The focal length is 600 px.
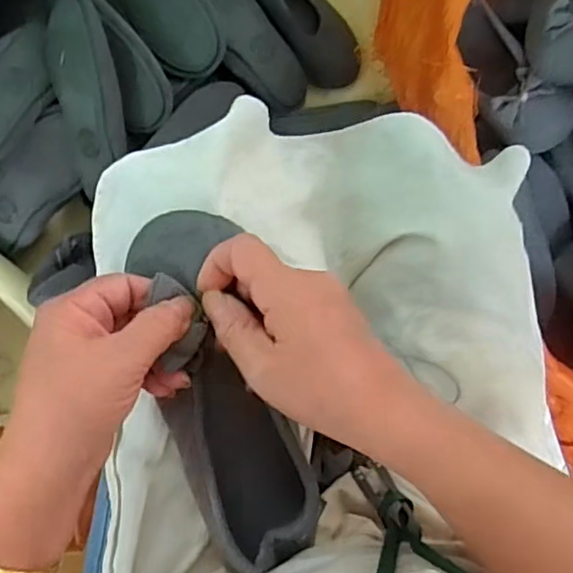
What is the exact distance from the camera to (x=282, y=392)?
0.303 metres

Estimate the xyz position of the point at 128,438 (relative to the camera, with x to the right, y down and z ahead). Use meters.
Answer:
(-0.107, 0.104, 0.409)

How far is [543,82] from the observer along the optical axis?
71.6 centimetres

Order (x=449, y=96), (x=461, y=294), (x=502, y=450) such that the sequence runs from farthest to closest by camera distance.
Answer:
(x=449, y=96) > (x=461, y=294) > (x=502, y=450)

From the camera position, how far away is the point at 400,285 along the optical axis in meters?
0.427

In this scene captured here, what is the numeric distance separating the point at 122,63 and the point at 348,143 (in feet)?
1.088

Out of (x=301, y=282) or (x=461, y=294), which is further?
(x=461, y=294)

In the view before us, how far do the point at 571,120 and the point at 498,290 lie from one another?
0.409 m

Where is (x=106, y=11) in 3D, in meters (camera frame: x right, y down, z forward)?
(-0.199, -0.306, 0.676)

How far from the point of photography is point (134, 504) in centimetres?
40.3

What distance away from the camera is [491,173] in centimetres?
43.9

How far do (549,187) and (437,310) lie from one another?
44.0 cm

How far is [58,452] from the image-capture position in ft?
0.927

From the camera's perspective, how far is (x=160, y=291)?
34.2 centimetres

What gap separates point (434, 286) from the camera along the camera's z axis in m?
0.413

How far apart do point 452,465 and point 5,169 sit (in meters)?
0.658

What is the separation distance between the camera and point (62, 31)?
683 mm

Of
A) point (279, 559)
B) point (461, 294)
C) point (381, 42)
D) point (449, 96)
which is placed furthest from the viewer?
point (381, 42)

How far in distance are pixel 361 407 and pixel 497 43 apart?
622 mm

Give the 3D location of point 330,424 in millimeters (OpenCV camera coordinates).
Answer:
(22, 69, 299)

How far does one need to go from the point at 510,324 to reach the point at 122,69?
0.519 meters

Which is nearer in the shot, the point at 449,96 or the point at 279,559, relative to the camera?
the point at 279,559

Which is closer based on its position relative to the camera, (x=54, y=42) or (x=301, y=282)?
(x=301, y=282)
